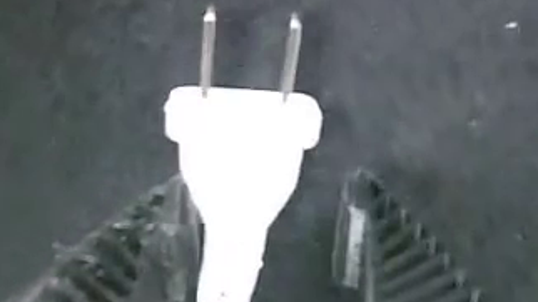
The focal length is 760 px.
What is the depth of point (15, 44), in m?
0.122
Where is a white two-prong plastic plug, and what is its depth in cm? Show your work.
Pixel: (241, 140)
Endpoints: (166, 127), (296, 181)
Span in pixels = sqrt((296 - 166)^2 + (181 - 127)^2) = 141 px
True span: about 2.2 cm
Depth = focal length * true span / span in pixels = 760 * 2.2 / 141 = 11.9 cm
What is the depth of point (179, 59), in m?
0.124
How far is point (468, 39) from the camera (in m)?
0.125
